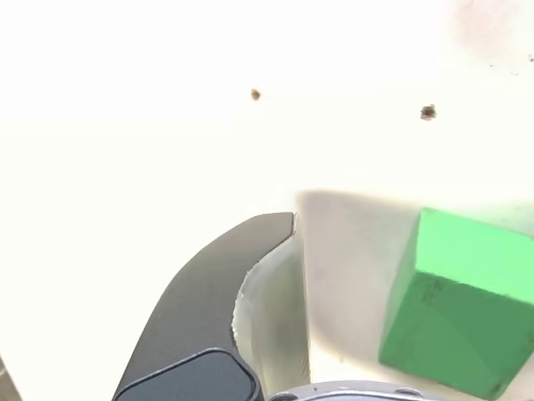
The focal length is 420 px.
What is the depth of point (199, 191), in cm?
17.4
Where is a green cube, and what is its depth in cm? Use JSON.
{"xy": [474, 303], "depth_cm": 11.6}
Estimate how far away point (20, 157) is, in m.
0.196
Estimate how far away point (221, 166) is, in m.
0.164
